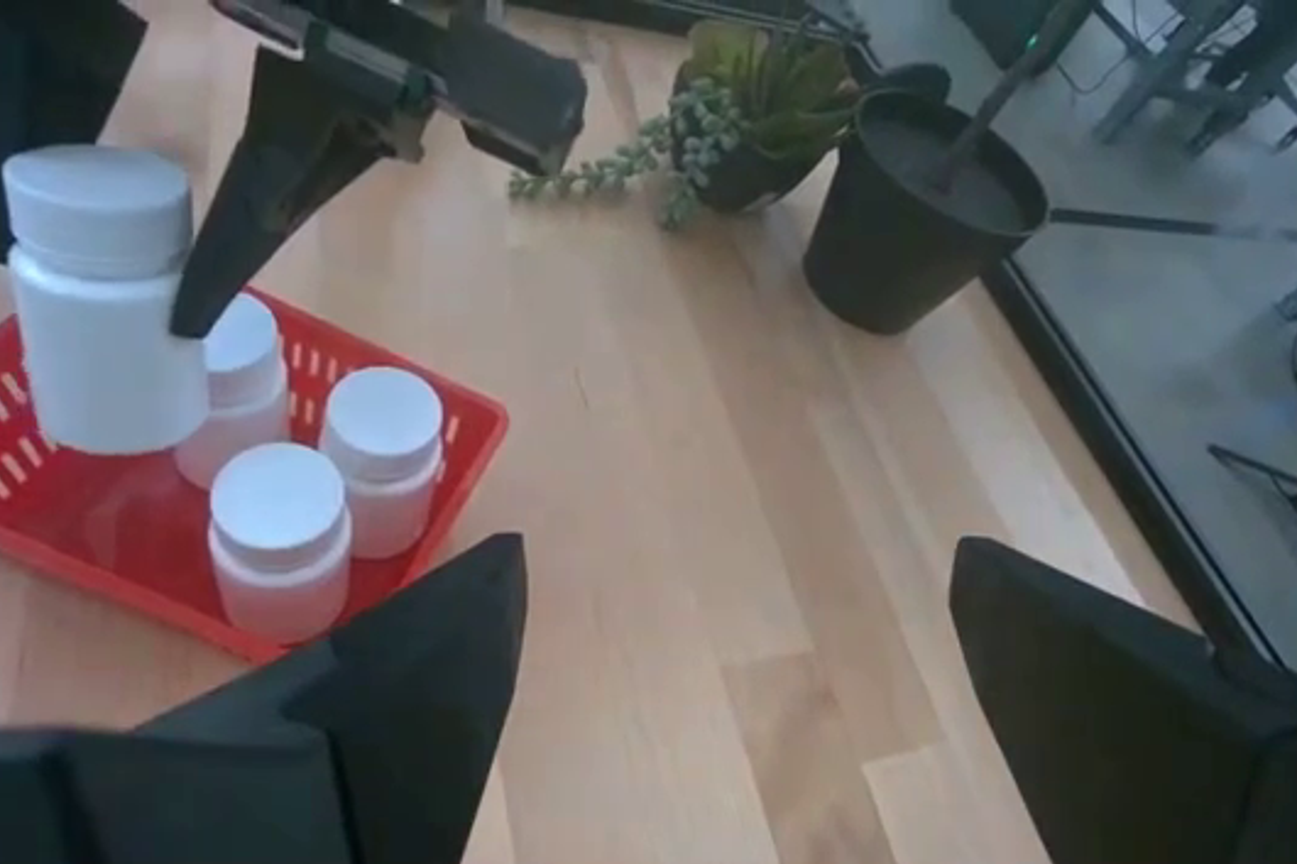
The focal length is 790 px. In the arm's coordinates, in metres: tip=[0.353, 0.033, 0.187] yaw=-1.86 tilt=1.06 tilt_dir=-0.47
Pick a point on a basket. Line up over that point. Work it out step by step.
Basket: pixel (172, 500)
Where the gripper would land: (515, 861)
Error right in the image ≈ -0.138 m
Error up in the image ≈ 0.106 m
Image right, in the arm's axes = (cos(yaw), sin(yaw)) = (cos(-1.86), sin(-1.86)) = (-0.285, -0.958)
Image up, in the arm's axes = (-sin(yaw), cos(yaw)) = (0.958, -0.285)
Move = error right * image right + error up * image up = -0.138 * (-0.285, -0.958) + 0.106 * (0.958, -0.285) = (0.141, 0.102) m
Goal = tip + move = (0.353, 0.033) + (0.141, 0.102) = (0.494, 0.135) m
Distance to move = sqrt(0.141^2 + 0.102^2) = 0.174 m
Already lined up (within 0.02 m)? 0.174 >= 0.02, so no
